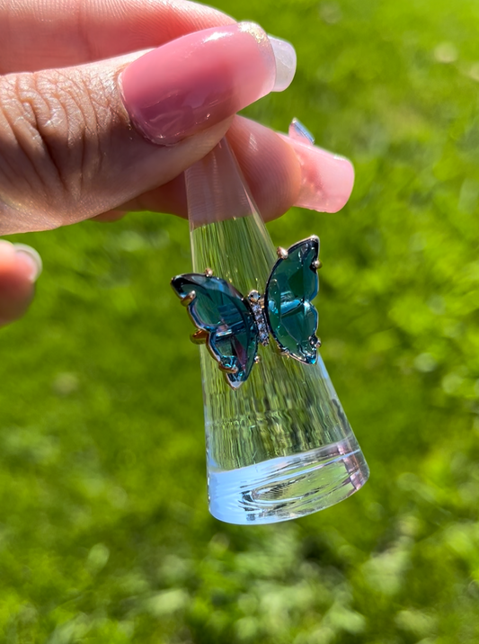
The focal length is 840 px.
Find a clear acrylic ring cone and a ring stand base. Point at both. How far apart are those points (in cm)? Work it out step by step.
Clear acrylic ring cone: at (279, 393), depth: about 12.8 cm
Ring stand base: at (288, 484), depth: about 12.3 cm
Difference in the image plane: about 1.3 cm
Depth difference = 12.8 - 12.3 = 0.5 cm
Total distance = sqrt(difference in the image plane^2 + depth difference^2) = sqrt(1.3^2 + 0.5^2) = 1.4 cm
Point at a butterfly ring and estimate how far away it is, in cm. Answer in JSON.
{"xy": [256, 311], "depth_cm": 12.3}
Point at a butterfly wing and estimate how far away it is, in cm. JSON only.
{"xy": [295, 301], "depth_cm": 12.6}
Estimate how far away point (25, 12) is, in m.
0.155
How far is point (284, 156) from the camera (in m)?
0.153
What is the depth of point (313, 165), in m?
0.155
